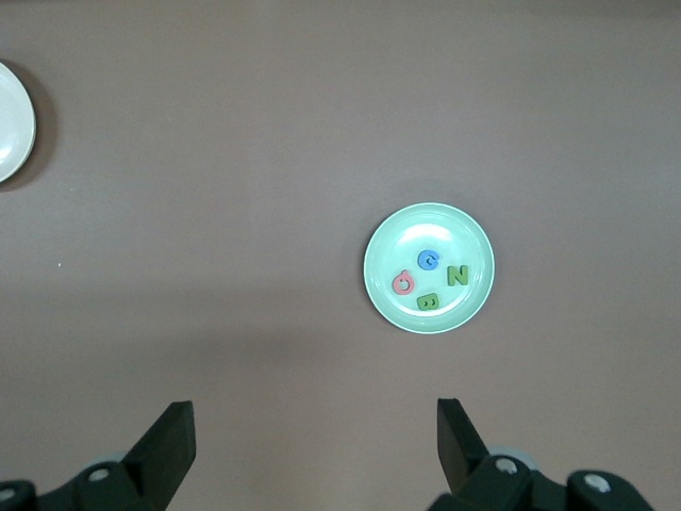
- How far off is the plate at (429, 260) from whoever took this picture?
- 63.4 centimeters
- the plate at (429, 260), width
- 19.6 centimeters
